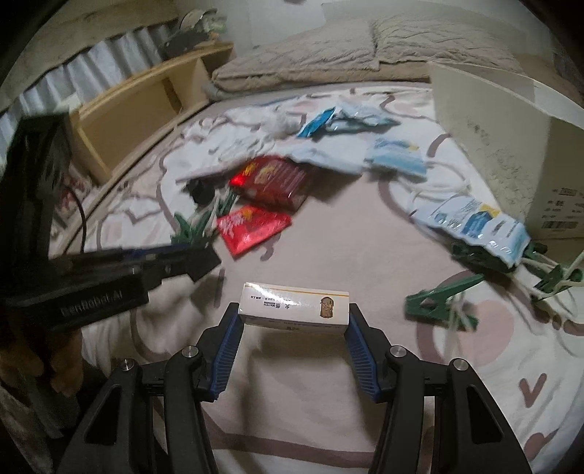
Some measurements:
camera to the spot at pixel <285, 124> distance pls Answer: 34.6 centimeters
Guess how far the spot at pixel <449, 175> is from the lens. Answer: 19.3 centimeters
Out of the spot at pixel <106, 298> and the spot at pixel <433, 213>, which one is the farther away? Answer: the spot at pixel <433, 213>
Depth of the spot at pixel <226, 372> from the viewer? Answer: 7.9 centimeters
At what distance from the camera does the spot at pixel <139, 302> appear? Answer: 8.5 centimeters
